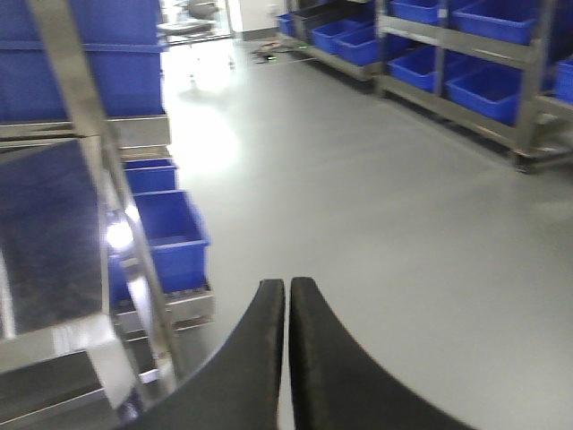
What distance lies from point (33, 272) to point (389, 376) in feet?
1.84

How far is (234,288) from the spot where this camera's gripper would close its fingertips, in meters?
1.58

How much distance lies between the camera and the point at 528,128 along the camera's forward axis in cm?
217.8

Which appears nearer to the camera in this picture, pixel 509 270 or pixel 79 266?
pixel 79 266

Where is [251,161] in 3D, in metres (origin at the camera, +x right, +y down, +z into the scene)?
(-0.202, -0.225, 2.605)

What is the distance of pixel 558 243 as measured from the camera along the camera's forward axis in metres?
1.74

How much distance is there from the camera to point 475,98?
2.50m

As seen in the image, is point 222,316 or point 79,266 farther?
point 222,316

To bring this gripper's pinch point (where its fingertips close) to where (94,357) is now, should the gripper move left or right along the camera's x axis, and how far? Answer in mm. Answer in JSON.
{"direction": "left", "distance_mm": 214}

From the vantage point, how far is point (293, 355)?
10.3 centimetres

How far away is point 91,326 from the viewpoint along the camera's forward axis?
46.8 cm

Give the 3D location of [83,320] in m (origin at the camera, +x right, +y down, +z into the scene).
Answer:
(-0.208, 0.125, 0.461)

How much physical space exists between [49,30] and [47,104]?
18.5 cm

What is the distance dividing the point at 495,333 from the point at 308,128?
190.3 centimetres

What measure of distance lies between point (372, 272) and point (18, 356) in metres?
1.37

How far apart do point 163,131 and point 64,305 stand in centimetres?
59.4

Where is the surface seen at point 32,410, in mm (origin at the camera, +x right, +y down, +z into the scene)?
(-702, 587, 1236)

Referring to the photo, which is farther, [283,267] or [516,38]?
[516,38]

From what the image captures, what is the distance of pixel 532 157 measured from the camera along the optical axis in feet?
7.31

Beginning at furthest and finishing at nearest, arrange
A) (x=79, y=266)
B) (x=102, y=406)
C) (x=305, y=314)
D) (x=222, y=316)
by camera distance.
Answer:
(x=222, y=316)
(x=102, y=406)
(x=79, y=266)
(x=305, y=314)

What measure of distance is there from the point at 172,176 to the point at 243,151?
1123 millimetres

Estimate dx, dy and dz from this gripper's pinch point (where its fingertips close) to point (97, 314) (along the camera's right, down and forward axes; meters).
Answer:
(-0.197, 0.091, 0.345)

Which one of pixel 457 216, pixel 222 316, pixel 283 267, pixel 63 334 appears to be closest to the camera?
pixel 63 334

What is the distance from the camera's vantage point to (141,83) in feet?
3.24

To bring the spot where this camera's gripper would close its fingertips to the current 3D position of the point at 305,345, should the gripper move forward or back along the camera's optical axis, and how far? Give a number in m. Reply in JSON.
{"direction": "back", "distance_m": 0.037}

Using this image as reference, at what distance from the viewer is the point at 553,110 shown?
2005mm

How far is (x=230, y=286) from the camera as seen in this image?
5.485 feet
